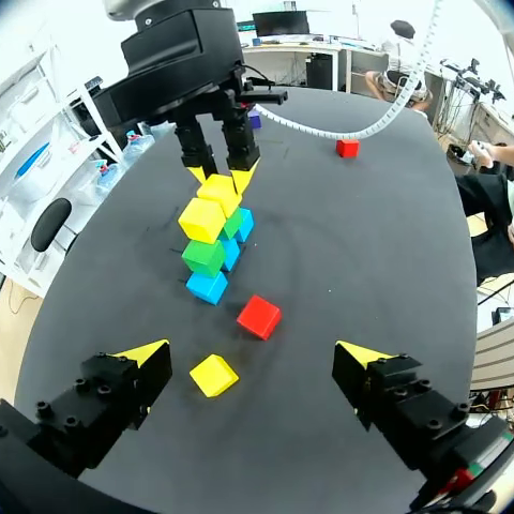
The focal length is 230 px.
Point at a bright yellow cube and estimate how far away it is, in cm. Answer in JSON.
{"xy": [217, 190], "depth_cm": 20.9}
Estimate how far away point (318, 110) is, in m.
0.440
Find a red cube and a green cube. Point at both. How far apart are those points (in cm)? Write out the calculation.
Red cube: at (258, 316), depth: about 20.7 cm
Green cube: at (203, 257), depth: about 21.2 cm
Offset in the image plane: about 7.6 cm
Depth offset = 21.2 - 20.7 = 0.5 cm
Straight-line distance = sqrt(offset in the image plane^2 + depth offset^2) = sqrt(7.6^2 + 0.5^2) = 7.6 cm
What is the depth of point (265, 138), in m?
0.396
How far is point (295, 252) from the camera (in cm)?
26.5
